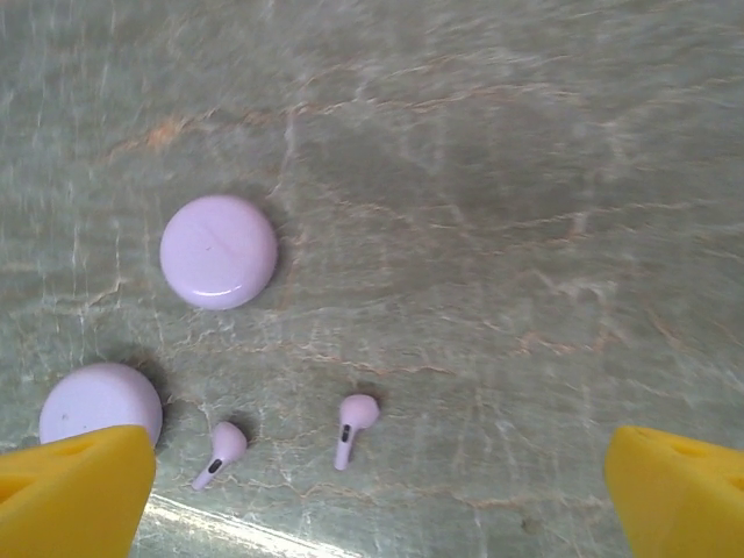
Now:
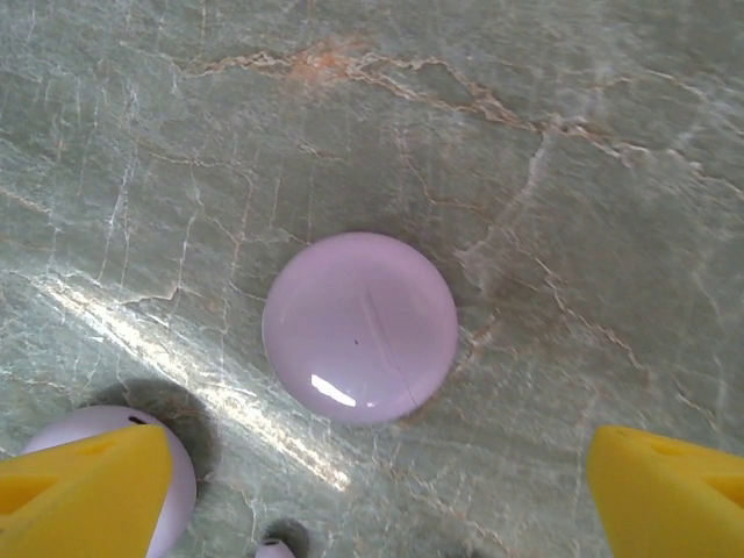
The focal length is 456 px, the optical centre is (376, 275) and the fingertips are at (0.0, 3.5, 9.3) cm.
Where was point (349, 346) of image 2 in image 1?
[206, 254]
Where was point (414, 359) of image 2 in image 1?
[246, 248]
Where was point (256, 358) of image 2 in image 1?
[175, 305]
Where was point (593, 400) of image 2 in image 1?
[383, 248]
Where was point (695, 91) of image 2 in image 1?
[352, 68]
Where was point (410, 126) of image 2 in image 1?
[217, 143]
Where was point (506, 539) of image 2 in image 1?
[374, 365]
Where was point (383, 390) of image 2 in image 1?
[239, 274]
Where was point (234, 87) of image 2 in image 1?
[120, 162]
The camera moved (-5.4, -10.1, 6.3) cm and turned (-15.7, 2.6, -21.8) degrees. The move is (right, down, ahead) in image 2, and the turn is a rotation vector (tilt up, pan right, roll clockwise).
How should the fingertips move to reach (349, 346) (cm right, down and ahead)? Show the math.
Match in image 1: (206, 254)
Lens distortion: small
Without the rotation = (206, 254) rotated by (15.7, -2.6, 21.8) degrees = (216, 52)
Parallax in y = 52 - 346 = -294 px
Pixels from centre = 52 - 275 = -223 px
Depth = (focal length * move down - pixels from centre * move ahead) / parallax = (456 * (-10.1) - (-223) * 6.3) / (-294) = (-4605.6 - (-1404.9)) / (-294) = -3200.7 / (-294) = 10.9 cm
Right of the camera = (x - centre x) * depth / focal length = (349 - 376) * 10.9 / 456 = -0.6 cm
Down from the camera = (y - centre y) * depth / focal length = (346 - 275) * 10.9 / 456 = 1.7 cm
From the fingertips = (right, down, depth) - fingertips = (-0.6, 1.7, 10.9) - (0.0, 3.5, 9.3) = (-0.6, -1.8, 1.6) cm
Between the fingers? no
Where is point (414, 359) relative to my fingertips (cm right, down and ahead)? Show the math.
Match in image 1: (246, 248)
Lens distortion: small
Without the rotation = (246, 248) rotated by (15.7, -2.6, 21.8) degrees = (260, 63)
Parallax in y = 63 - 359 = -296 px
Pixels from centre = 63 - 275 = -212 px
Depth = (focal length * move down - pixels from centre * move ahead) / parallax = (456 * (-10.1) - (-212) * 6.3) / (-296) = (-4605.6 - (-1335.6)) / (-296) = -3270 / (-296) = 11.0 cm
Right of the camera = (x - centre x) * depth / focal length = (414 - 376) * 11.0 / 456 = 0.9 cm
Down from the camera = (y - centre y) * depth / focal length = (359 - 275) * 11.0 / 456 = 2.0 cm
From the fingertips = (right, down, depth) - fingertips = (0.9, 2.0, 11.0) - (0.0, 3.5, 9.3) = (0.9, -1.5, 1.7) cm
Between the fingers? no
